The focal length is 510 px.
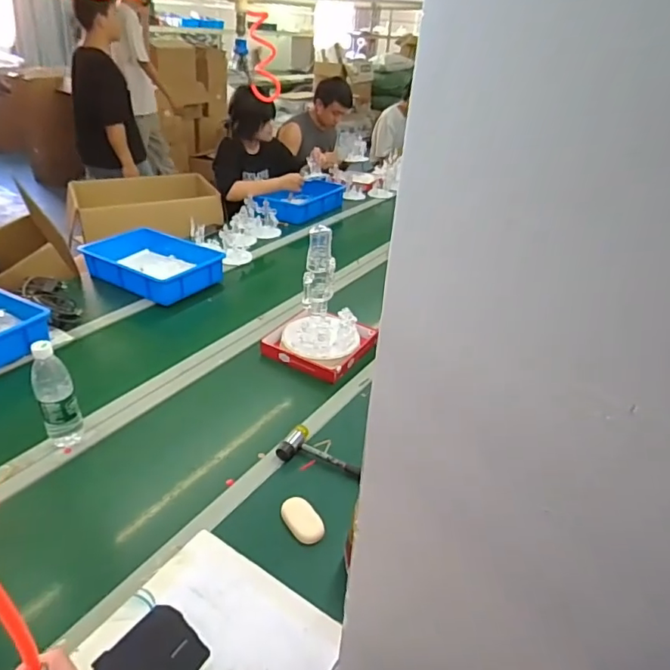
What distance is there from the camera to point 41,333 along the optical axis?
126.6cm

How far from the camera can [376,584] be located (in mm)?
546

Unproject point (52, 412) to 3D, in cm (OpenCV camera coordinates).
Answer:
(-53.9, 14.8, 97.1)

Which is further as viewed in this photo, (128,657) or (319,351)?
(319,351)

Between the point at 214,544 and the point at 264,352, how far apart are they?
0.560 m

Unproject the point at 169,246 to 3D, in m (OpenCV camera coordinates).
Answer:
(-0.579, -0.308, 1.782)

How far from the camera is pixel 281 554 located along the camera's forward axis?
851 mm

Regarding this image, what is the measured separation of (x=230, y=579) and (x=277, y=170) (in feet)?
6.408

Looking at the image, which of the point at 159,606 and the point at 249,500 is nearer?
the point at 159,606

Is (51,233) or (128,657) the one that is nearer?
(128,657)

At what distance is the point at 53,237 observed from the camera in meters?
1.899

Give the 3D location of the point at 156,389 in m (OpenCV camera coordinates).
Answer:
(-0.403, 0.124, 1.147)

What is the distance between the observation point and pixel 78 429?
1.031 metres

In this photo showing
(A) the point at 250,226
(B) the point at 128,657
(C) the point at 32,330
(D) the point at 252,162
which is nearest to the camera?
(B) the point at 128,657

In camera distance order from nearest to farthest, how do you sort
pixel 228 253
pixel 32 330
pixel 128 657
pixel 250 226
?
pixel 128 657 < pixel 32 330 < pixel 228 253 < pixel 250 226

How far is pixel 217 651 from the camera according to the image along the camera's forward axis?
0.713m

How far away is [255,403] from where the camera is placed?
4.422ft

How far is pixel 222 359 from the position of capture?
50.02 inches

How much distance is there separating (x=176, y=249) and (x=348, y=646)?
1.459m

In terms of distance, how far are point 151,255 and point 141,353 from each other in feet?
1.600

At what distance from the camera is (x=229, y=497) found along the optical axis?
928 millimetres

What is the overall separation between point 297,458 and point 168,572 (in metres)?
0.318

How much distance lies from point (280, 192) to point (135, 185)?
2.436ft
